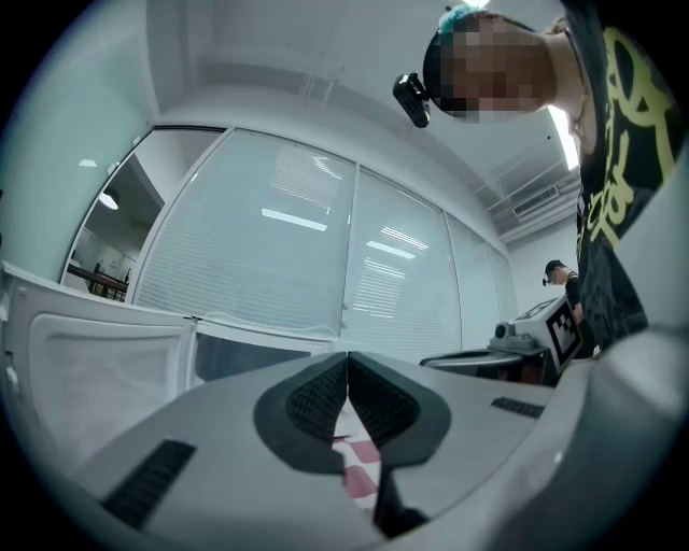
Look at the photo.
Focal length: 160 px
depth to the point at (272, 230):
0.809 meters
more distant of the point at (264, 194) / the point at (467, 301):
the point at (467, 301)
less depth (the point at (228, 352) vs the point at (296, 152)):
the point at (228, 352)
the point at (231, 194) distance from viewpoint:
0.770 meters
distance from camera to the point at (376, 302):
0.927 meters
